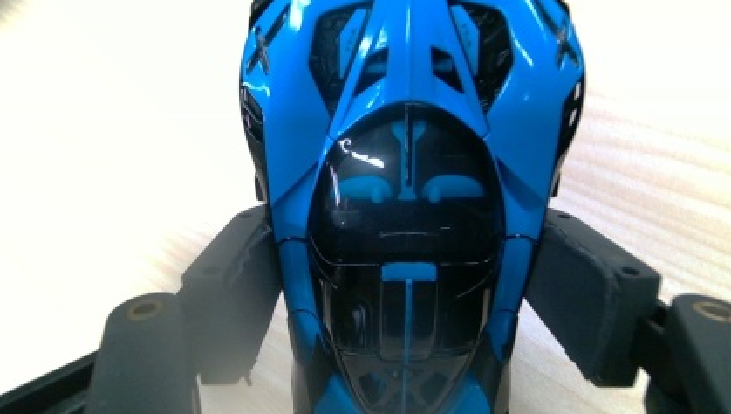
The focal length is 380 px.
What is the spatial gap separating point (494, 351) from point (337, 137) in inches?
2.26

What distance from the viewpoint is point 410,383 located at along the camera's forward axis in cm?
8.2

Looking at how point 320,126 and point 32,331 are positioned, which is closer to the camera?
point 320,126

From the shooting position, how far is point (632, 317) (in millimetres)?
64

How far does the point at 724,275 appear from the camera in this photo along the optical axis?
0.469ft

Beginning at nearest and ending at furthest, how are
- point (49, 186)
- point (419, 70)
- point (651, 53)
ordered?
point (419, 70), point (651, 53), point (49, 186)

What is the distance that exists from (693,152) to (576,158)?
0.152ft

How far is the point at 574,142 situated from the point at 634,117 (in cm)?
2.8

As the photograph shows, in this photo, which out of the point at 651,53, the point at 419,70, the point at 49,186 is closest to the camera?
the point at 419,70

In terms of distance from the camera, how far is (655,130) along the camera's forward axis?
164 mm

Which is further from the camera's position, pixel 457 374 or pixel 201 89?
pixel 201 89

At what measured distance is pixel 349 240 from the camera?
0.240 ft

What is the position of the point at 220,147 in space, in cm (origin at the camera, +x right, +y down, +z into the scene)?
(-7.5, -3.1, 19.5)

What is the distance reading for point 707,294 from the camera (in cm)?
14.2

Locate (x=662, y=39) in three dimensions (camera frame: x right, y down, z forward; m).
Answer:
(0.140, -0.079, 0.177)

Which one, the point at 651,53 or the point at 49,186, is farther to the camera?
the point at 49,186

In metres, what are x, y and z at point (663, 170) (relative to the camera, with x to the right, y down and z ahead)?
(0.126, -0.015, 0.158)

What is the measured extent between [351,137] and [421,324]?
0.04 m

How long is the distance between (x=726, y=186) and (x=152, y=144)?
26.7 cm

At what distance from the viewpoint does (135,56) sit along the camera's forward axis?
226 mm

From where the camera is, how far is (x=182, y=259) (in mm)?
178

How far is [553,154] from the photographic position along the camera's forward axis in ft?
0.23

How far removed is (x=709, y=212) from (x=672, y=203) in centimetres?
1.3
